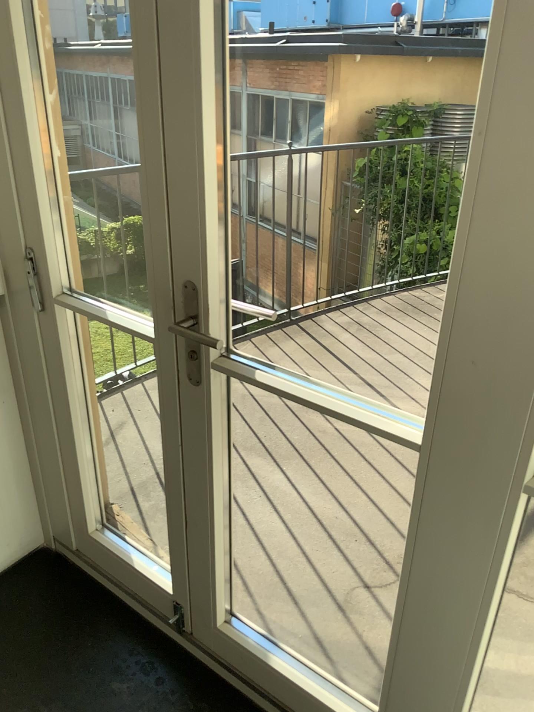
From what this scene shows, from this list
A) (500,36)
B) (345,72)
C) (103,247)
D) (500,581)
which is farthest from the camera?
(345,72)

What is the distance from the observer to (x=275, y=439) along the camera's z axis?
2.56 metres

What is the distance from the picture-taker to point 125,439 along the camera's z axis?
7.27 ft

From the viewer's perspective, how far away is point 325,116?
107 inches

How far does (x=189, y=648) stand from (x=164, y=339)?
0.96 m

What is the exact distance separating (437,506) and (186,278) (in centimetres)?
62

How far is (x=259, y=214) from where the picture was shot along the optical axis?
2529mm

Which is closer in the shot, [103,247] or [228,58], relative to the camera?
[103,247]

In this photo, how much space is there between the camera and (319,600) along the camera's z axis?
5.94 feet

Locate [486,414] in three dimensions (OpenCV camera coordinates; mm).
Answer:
(319, 88, 861)

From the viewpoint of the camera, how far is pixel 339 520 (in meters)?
2.12

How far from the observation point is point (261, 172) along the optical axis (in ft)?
8.09

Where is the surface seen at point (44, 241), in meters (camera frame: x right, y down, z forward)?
(-0.54, -0.27, 1.42)

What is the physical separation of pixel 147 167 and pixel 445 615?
983 millimetres

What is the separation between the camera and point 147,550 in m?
2.01

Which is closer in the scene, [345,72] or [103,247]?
[103,247]

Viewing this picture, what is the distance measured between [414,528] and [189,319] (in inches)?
22.8

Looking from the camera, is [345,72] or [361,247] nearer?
[345,72]

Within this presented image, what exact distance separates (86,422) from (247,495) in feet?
2.45

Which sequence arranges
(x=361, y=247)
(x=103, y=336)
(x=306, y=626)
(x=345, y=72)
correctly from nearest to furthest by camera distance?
(x=306, y=626)
(x=103, y=336)
(x=345, y=72)
(x=361, y=247)

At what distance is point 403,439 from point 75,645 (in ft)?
4.10

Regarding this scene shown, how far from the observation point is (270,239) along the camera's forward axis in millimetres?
2650

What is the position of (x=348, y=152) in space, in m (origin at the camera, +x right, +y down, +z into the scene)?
(0.40, -1.01, 2.98)
